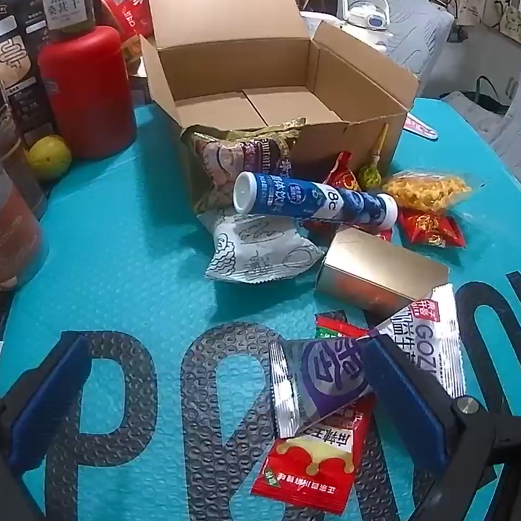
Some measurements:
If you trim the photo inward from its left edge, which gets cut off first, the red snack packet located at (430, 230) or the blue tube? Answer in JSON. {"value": "the blue tube"}
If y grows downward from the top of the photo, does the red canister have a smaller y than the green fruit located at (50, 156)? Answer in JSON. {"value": "yes"}
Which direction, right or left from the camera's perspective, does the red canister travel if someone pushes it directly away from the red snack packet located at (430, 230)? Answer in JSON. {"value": "left"}
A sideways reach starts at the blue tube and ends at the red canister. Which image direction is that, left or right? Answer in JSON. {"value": "left"}
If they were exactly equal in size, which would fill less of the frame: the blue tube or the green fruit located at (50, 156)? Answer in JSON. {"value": "the green fruit"}
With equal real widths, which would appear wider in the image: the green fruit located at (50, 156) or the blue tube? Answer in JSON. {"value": "the blue tube"}
